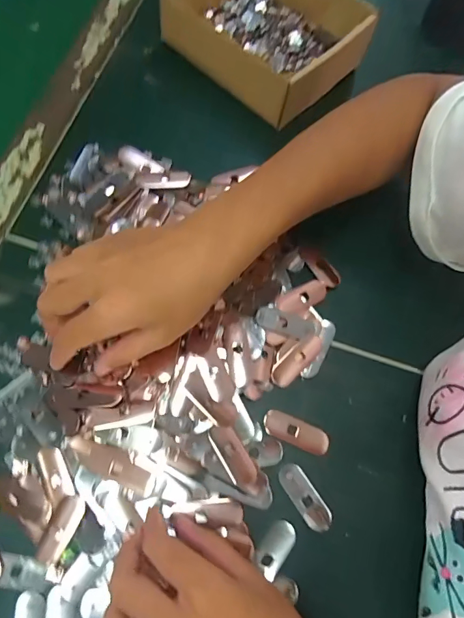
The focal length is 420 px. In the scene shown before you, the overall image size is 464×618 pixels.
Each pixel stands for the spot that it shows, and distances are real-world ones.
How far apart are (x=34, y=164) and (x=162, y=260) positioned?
0.712ft

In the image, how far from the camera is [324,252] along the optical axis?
16.59 inches

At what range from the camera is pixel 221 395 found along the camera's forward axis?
308 mm

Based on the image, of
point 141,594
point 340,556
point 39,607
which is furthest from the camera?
point 340,556

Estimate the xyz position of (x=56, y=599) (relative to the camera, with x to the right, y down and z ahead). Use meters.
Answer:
(-0.114, 0.189, 0.250)

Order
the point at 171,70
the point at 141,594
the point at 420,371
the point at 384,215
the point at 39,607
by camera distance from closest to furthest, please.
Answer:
the point at 141,594 → the point at 39,607 → the point at 420,371 → the point at 384,215 → the point at 171,70

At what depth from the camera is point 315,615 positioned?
265mm

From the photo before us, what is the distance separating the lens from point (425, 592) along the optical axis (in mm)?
248

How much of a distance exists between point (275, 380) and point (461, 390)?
0.411 feet

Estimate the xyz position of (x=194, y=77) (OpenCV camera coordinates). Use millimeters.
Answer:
(-39, -231, 459)

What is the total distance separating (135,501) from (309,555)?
126 millimetres

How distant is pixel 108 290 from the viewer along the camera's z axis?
26.0 centimetres

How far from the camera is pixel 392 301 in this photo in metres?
0.423

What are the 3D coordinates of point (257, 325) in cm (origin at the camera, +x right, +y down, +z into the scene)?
(1.9, 1.5, 33.8)

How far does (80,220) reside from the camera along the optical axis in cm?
36.9

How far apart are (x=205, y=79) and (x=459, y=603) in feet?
1.582

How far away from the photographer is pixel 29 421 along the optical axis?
0.293m

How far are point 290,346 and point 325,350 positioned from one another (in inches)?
1.14

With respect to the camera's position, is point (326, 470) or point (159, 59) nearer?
point (326, 470)

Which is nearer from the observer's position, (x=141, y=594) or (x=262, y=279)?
(x=141, y=594)

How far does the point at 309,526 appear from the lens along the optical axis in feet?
0.937

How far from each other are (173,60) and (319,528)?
1.513 feet

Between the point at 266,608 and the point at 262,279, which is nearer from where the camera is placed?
the point at 266,608
